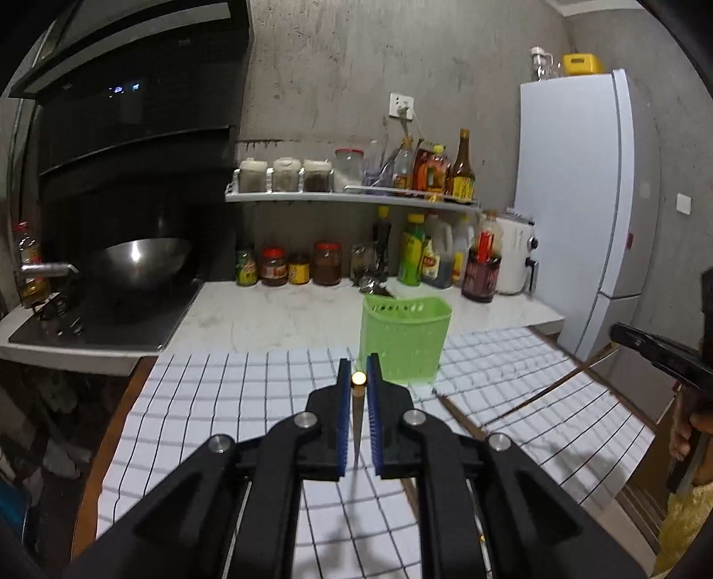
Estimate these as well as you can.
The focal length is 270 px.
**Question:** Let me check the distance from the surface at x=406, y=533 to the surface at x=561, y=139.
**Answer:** 119.6cm.

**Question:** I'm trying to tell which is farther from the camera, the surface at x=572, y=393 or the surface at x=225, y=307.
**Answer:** The surface at x=225, y=307.

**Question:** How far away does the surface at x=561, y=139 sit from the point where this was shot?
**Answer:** 67.0cm.

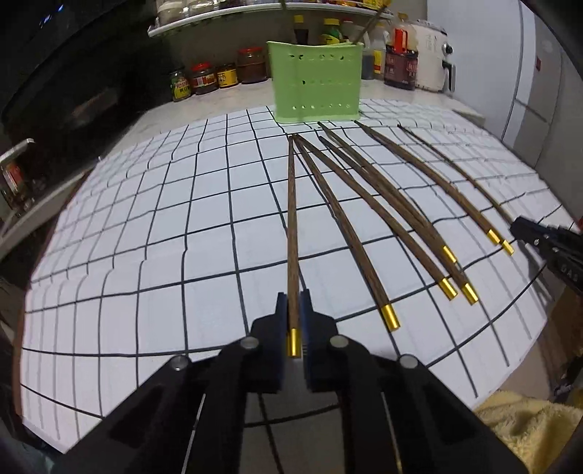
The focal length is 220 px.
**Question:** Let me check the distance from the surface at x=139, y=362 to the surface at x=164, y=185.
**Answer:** 19.2cm.

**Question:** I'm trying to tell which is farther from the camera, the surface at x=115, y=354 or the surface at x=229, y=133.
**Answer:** The surface at x=229, y=133.

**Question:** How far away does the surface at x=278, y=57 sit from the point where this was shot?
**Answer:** 22.9cm.

